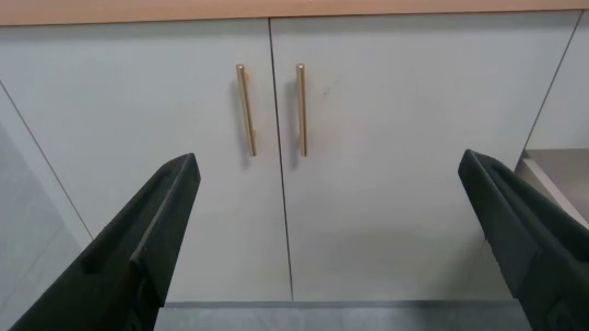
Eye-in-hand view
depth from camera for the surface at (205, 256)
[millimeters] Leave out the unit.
716

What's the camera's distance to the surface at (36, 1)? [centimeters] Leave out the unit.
44.5

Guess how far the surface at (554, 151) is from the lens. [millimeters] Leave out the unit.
556

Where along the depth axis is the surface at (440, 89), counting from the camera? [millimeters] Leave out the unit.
489

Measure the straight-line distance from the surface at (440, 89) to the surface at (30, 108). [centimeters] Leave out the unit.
58.6

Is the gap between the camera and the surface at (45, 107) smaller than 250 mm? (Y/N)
N.

